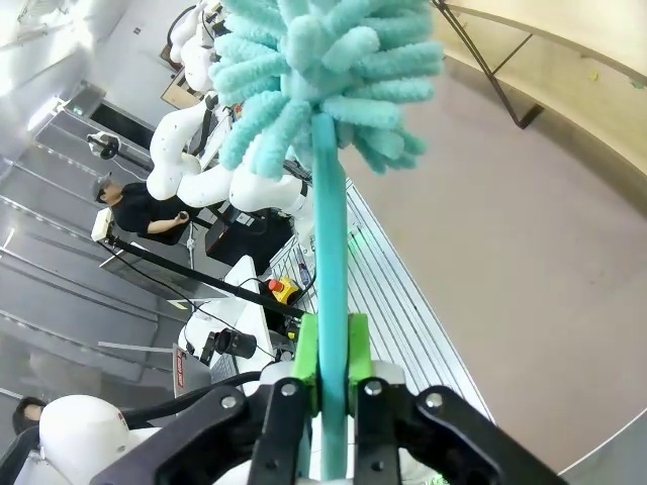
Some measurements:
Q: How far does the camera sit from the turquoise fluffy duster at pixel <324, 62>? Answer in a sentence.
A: I'd estimate 9.7 centimetres.
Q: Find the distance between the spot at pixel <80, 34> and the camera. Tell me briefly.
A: Close to 331.2 centimetres.
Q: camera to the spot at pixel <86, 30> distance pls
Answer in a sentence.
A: I'd say 343.7 centimetres.
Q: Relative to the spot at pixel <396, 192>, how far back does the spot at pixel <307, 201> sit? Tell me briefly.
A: Around 24.0 centimetres deeper.
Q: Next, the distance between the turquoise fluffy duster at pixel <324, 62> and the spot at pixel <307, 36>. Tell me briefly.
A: ~1.0 centimetres
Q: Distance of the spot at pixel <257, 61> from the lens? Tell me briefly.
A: Roughly 10.8 centimetres.
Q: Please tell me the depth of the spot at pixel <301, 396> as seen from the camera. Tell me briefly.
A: 9.7 centimetres.
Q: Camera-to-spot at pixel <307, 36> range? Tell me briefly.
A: Roughly 9.0 centimetres.
